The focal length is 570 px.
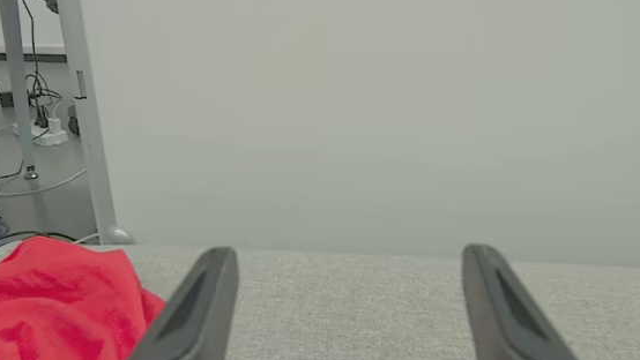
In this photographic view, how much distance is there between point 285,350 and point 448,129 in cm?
39.5

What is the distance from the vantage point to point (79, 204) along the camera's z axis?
4.796ft

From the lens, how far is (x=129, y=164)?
733 mm

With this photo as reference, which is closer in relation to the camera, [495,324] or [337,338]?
[495,324]

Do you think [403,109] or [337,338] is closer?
[337,338]

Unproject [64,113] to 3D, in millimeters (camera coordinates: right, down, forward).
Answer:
(-935, -240, 2078)

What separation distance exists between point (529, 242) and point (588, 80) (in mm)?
207

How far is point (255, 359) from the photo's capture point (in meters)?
0.336

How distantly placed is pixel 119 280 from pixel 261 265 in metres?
0.139

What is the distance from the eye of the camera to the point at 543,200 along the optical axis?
67.8 centimetres

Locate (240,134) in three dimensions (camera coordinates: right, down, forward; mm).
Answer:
(-97, -55, 695)

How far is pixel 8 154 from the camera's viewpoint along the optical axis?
1810 mm

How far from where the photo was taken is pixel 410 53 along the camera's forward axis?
0.633 metres

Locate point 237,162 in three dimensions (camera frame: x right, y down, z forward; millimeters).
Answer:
(-104, -22, 710)

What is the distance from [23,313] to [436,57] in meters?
0.482

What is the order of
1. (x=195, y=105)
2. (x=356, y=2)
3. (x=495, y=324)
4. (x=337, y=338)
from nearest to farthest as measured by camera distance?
(x=495, y=324)
(x=337, y=338)
(x=356, y=2)
(x=195, y=105)

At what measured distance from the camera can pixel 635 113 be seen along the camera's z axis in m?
0.627

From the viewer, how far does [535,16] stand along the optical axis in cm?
60.2

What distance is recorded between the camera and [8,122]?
2.116 m

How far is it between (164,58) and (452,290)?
0.439 meters

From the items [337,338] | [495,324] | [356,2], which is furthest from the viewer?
[356,2]

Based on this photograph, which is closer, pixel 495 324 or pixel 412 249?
pixel 495 324

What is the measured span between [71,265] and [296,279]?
16.1 centimetres
